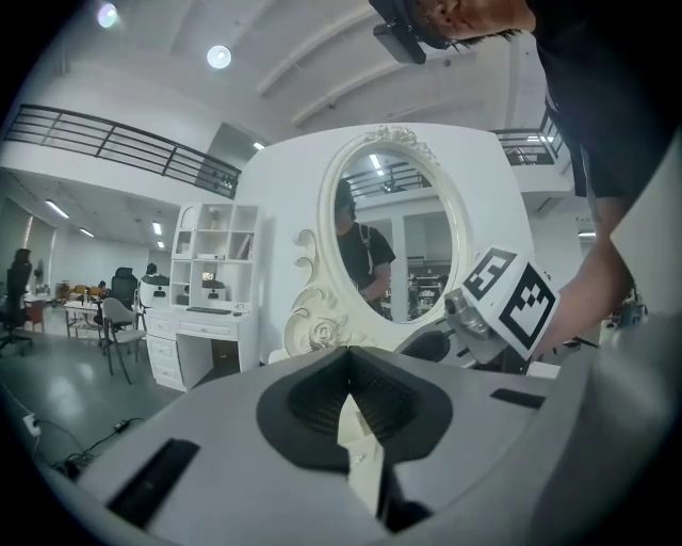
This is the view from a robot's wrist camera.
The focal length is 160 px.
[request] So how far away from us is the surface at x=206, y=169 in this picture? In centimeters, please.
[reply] 249.6 cm
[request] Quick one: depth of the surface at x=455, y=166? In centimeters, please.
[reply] 80.4 cm
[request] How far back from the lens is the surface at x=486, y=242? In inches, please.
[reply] 27.1 in
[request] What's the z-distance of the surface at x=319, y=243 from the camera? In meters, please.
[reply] 0.359 m
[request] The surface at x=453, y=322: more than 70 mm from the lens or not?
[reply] Yes
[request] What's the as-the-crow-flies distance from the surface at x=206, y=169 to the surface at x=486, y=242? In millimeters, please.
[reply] 4618 mm
